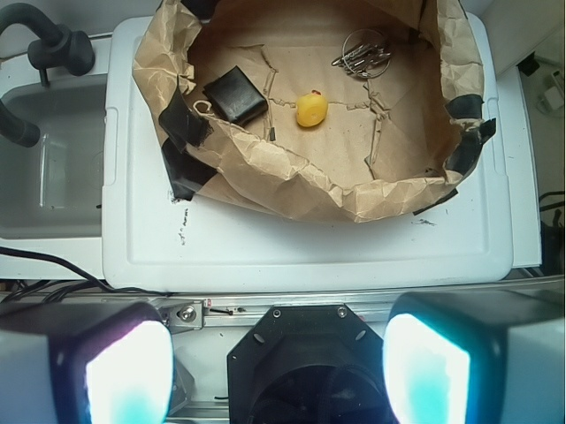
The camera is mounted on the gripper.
How wide does the hand have to open to take the yellow duck? Use mm. Answer in JSON.
Answer:
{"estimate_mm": 30}
distance camera the yellow duck
Use mm. Answer in JSON.
Answer:
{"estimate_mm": 275}
Which has the larger depth value, the white lid or the paper basin? Answer in JSON.
Answer:
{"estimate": "white lid"}
